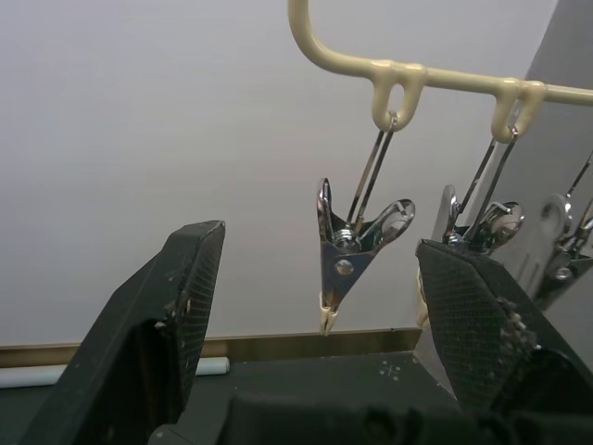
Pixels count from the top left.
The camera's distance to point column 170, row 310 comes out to 6.3 centimetres.
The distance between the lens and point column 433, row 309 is 9.8 centimetres.
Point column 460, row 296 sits 8.2 centimetres from the camera.
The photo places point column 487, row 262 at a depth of 7.8 centimetres.
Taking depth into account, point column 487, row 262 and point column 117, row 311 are 7.4 centimetres apart.
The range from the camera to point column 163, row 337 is 6.3 centimetres.
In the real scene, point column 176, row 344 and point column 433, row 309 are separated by 6.7 centimetres, point to point.
